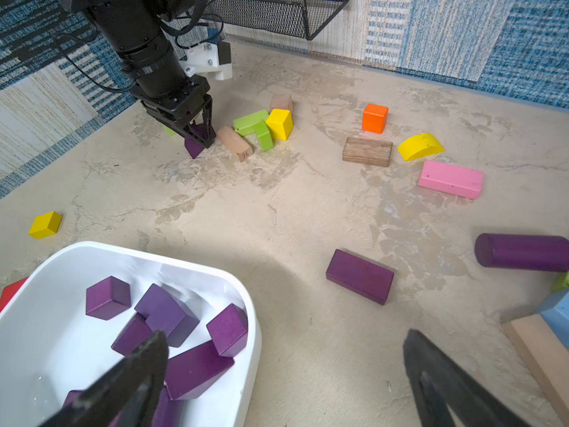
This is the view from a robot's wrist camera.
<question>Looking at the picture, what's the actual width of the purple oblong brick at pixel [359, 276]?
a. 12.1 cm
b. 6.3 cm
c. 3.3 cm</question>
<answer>c</answer>
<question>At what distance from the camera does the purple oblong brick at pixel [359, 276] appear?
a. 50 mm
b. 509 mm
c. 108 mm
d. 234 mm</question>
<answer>d</answer>
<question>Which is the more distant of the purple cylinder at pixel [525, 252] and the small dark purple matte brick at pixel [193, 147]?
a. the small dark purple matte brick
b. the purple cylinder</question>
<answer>a</answer>
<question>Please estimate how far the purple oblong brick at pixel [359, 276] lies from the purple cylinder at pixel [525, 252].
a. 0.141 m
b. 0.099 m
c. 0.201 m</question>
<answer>a</answer>
